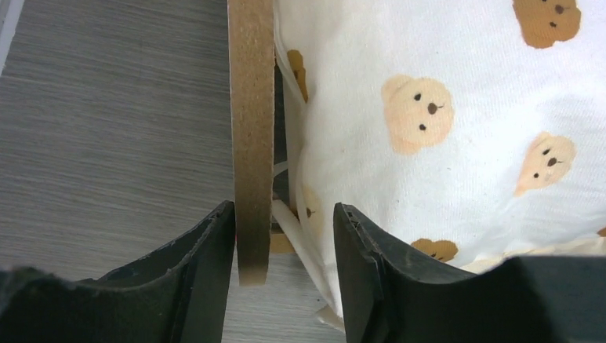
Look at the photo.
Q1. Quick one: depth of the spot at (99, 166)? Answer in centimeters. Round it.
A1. 31 centimeters.

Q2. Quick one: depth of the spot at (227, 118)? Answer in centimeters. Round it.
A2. 34 centimeters.

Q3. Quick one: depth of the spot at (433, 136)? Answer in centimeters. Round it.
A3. 17 centimeters.

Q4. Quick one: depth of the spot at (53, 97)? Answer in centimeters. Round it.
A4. 31 centimeters.

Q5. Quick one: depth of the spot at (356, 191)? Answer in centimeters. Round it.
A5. 18 centimeters.

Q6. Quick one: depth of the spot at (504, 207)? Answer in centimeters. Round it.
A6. 19 centimeters.

